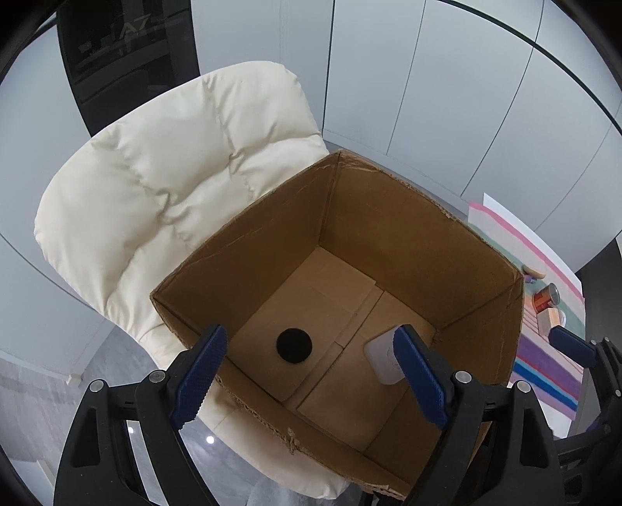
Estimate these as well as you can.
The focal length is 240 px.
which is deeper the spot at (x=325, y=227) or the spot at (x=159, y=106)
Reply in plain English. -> The spot at (x=325, y=227) is further.
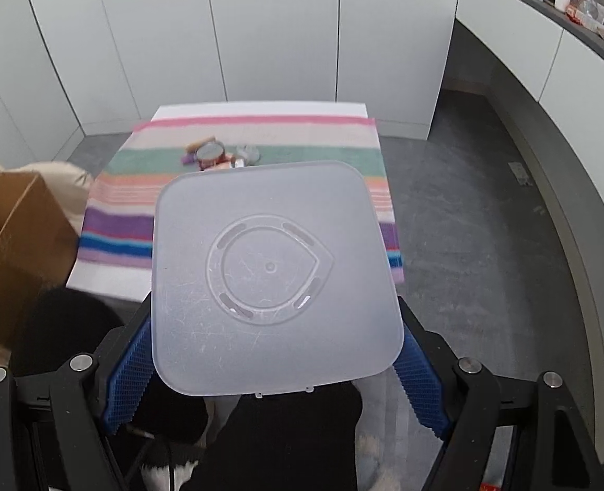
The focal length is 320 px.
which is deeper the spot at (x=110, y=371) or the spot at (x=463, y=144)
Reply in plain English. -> The spot at (x=463, y=144) is further.
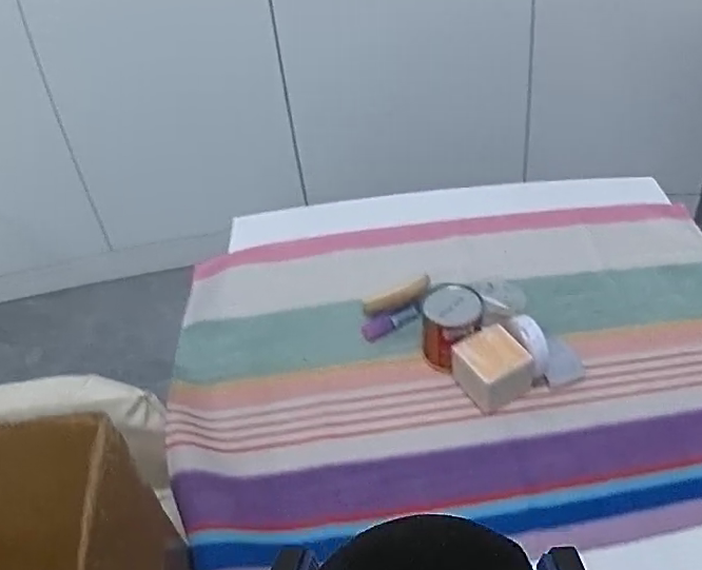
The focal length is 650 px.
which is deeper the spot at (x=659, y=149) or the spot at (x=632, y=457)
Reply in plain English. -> The spot at (x=659, y=149) is further.
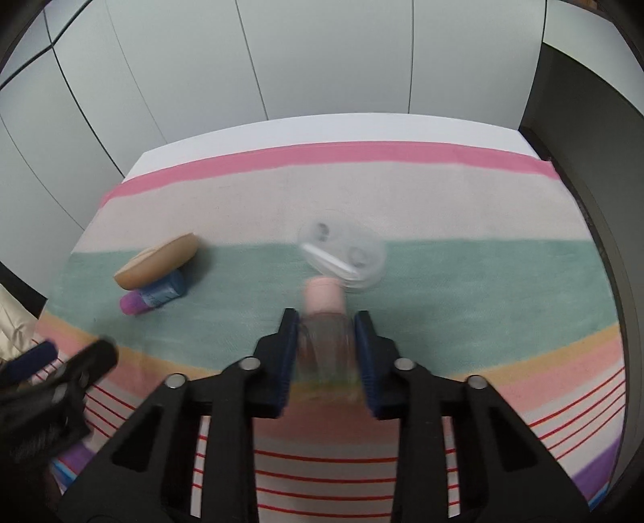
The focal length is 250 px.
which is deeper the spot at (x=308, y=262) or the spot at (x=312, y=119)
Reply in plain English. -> The spot at (x=312, y=119) is further.
